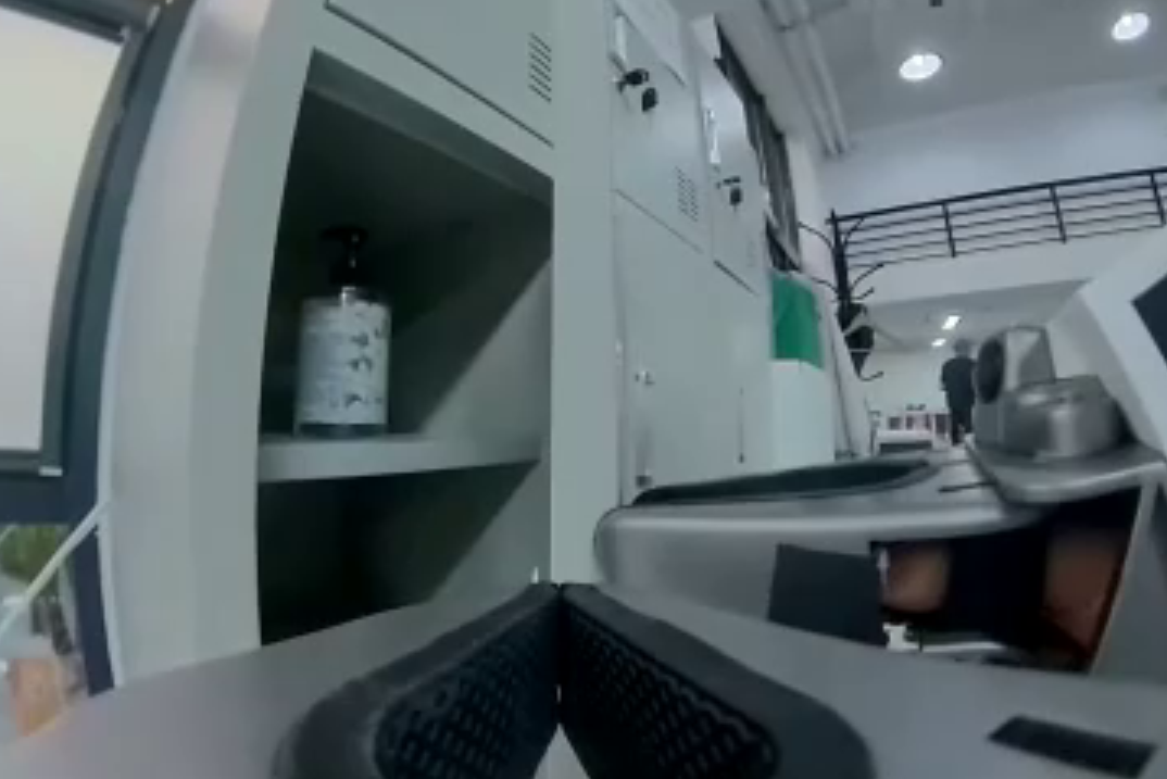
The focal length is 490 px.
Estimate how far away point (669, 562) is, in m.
0.111
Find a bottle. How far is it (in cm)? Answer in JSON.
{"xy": [343, 324], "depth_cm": 35.2}
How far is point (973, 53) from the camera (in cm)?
420.3
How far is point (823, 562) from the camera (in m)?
0.089
